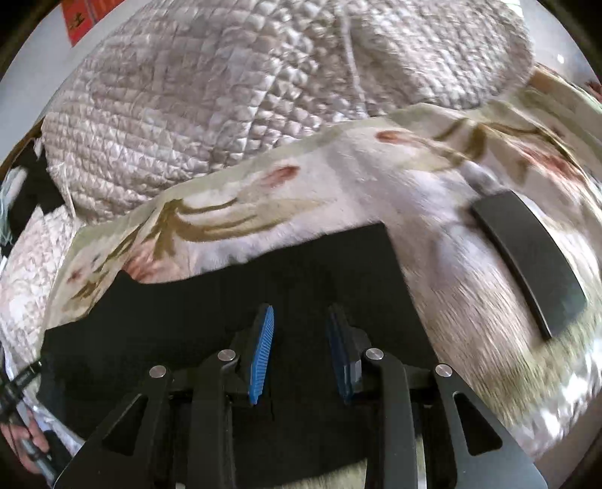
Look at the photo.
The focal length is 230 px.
I need to know which of pixel [413, 351] and the bed at [339, 181] is farther from the camera. -> the bed at [339, 181]
What's the camera depth reading for pixel [371, 155], in metres? -> 0.277 m
Between pixel [181, 210] and pixel [352, 306], which is nearer the lens? -> pixel [352, 306]
